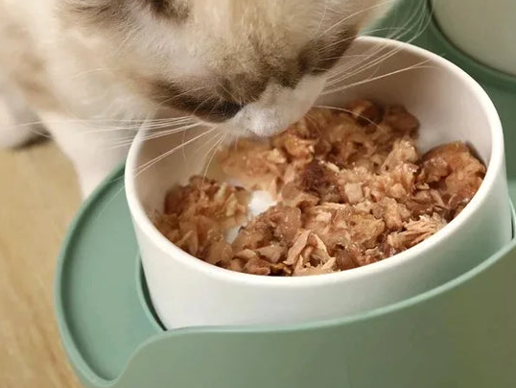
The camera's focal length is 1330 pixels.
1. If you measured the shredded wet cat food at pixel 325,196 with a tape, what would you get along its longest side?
About 11.5 cm.
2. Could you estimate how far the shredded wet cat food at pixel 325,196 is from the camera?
Somewhere near 47.3 cm.
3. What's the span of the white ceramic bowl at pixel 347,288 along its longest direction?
Approximately 12.1 cm.
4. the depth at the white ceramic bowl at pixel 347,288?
Looks like 40.1 cm.
